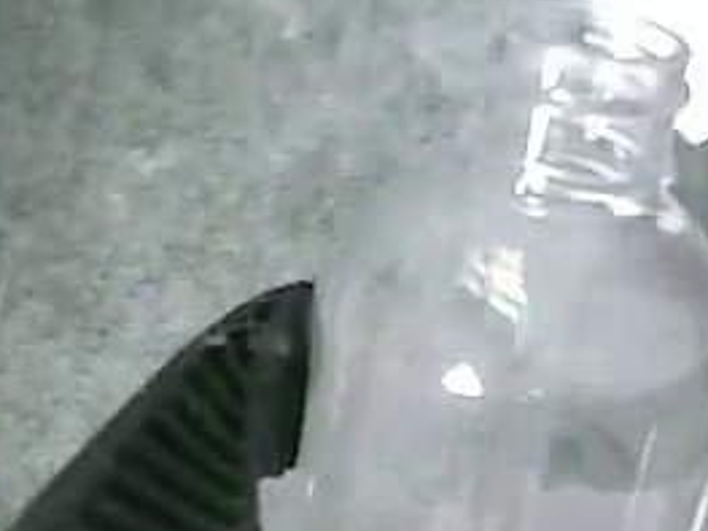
Input: Give me the range from the camera to the point at (65, 66). Roughly is fine.
Output: Roughly 205 mm.
Input: Find the depth of the point at (238, 146). Roughly is fine.
Output: About 205 mm from the camera.
Input: Give me the range from the camera to the point at (359, 203). Roughly is fine.
Output: I'd say 205 mm.
Input: How far back from the lens is the point at (47, 52)? Roughly is fine.
Output: The camera is 204 mm from the point at (47, 52).
Input: how far between the point at (703, 349) and the point at (388, 74)
Roughly is fine.
Output: Roughly 91 mm in a straight line.
Input: What's the camera's distance to the point at (703, 349)? Roughly is fine.
Output: 123 mm.
Input: Compute the depth of the point at (388, 74) in camera coordinates. Roughly is fine.
Output: Roughly 199 mm from the viewpoint.
